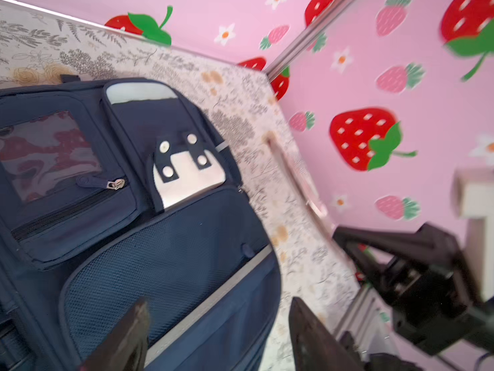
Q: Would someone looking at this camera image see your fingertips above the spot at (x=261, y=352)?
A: yes
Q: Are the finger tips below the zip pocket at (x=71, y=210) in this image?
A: yes
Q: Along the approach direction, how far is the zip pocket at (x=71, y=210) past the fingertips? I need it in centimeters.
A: 13.4 centimeters
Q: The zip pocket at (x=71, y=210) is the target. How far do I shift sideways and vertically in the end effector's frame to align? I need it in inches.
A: 5.9 inches left, 1.6 inches down
